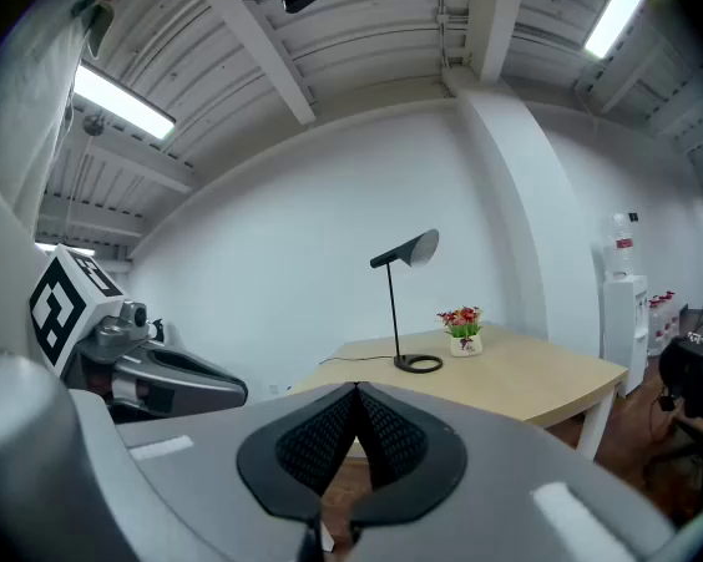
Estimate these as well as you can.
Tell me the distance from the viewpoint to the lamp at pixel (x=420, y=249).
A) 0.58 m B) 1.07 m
A)
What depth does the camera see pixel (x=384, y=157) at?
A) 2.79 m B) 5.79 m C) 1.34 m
C)
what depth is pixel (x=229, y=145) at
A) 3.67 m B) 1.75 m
B)
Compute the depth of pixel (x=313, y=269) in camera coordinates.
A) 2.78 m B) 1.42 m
B)
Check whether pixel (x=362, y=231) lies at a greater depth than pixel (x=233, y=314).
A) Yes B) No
B)
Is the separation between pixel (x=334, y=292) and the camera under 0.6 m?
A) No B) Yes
A)
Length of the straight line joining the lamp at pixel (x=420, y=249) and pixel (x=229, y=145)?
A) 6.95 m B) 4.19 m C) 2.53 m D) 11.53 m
C)
